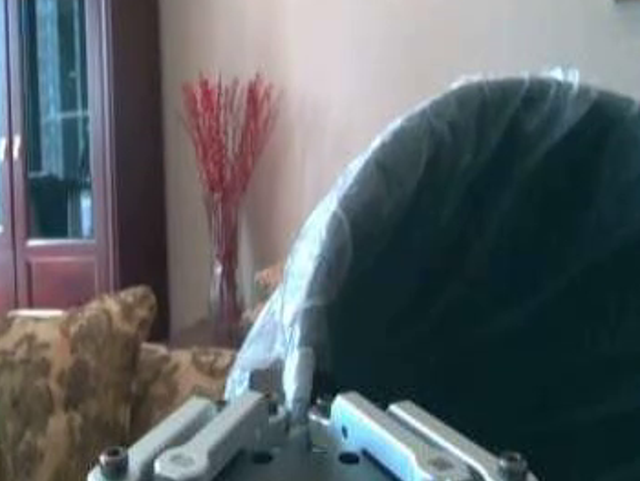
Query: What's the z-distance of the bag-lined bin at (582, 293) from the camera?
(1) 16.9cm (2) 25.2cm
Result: 2
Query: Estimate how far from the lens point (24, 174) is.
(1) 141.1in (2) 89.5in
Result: 2
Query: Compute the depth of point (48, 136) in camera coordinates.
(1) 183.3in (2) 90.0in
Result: 2
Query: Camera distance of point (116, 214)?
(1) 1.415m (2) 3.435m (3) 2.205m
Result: 3
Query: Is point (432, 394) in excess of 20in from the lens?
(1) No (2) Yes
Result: 1
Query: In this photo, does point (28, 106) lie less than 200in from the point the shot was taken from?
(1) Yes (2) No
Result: 1
